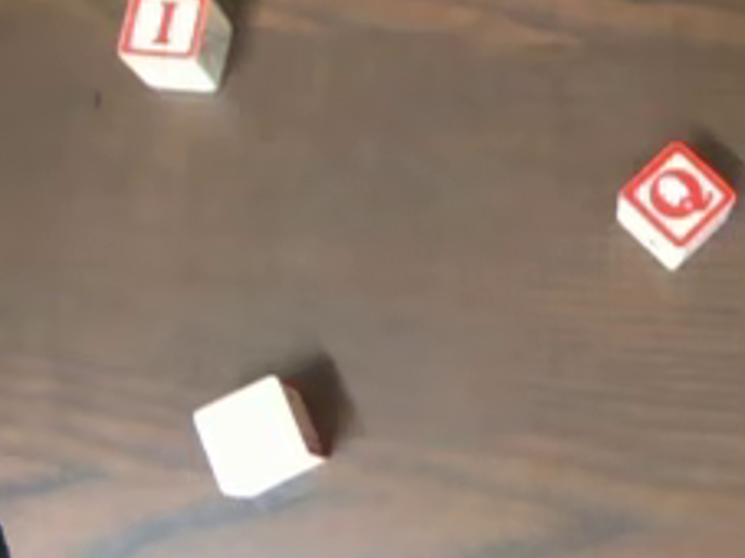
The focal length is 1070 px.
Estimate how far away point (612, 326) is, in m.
0.391
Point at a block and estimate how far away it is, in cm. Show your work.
Location: (677, 201)
Edges: (639, 242), (711, 170)
Span in the image = √((711 - 639)² + (242 - 170)²) = 102 px
Actual span ≈ 3.6 cm
Depth = focal length × actual span / span in the image = 1070 × 3.6 / 102 = 37.8 cm
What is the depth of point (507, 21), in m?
0.429
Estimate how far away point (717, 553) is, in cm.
36.6
